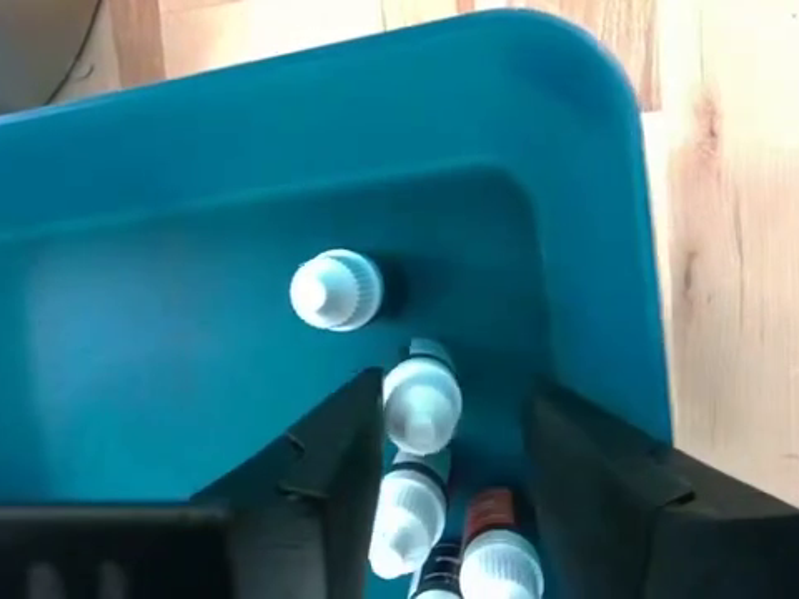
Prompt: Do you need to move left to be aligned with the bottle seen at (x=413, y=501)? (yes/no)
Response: yes

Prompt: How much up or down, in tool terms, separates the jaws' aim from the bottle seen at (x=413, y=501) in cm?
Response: down: 1.8 cm

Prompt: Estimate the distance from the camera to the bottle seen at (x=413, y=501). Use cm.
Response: 10.8 cm

